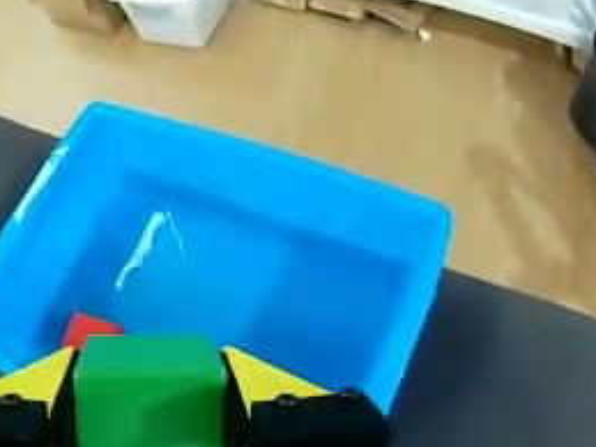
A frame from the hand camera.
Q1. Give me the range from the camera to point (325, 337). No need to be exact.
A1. Depth: 11 in.

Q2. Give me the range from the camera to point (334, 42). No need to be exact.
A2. Depth: 52 in.

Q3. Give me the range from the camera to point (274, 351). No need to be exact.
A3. Depth: 11 in.

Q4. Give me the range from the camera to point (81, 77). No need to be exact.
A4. Depth: 52 in.

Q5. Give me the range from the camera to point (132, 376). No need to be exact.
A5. Depth: 4 in.

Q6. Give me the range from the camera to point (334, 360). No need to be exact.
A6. Depth: 11 in.

